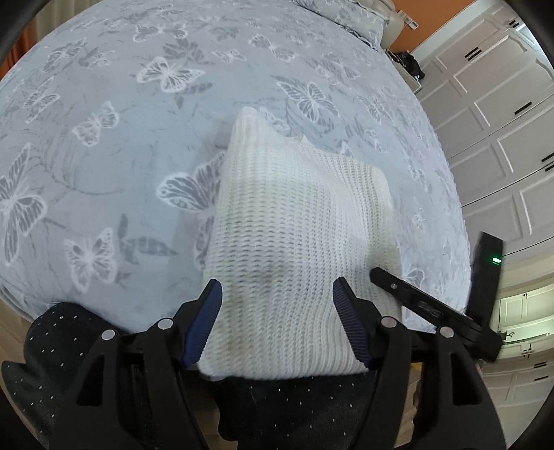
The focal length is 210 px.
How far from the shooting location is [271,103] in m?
0.31

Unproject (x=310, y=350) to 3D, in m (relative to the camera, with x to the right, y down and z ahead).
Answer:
(0.028, 0.101, 0.151)

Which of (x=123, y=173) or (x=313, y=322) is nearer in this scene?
(x=313, y=322)

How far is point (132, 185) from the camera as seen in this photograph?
19.2cm

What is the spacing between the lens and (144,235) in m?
0.18

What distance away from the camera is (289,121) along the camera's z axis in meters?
0.32

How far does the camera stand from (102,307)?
14.5 centimetres

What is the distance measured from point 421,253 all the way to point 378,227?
225 mm

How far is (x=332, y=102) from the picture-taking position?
396mm

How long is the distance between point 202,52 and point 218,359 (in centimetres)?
47.9

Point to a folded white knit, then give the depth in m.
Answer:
[294, 242], 0.179 m

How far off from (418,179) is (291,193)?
46.8cm

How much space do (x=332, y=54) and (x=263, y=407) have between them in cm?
89.1

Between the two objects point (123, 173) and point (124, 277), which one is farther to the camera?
point (123, 173)

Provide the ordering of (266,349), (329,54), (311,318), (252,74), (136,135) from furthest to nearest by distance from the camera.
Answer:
(329,54), (252,74), (136,135), (311,318), (266,349)

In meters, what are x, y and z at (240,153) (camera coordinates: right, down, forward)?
(-0.034, -0.070, 0.194)

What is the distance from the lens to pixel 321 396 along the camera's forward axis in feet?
0.54

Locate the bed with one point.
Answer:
(103, 114)

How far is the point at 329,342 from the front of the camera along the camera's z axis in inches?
6.28
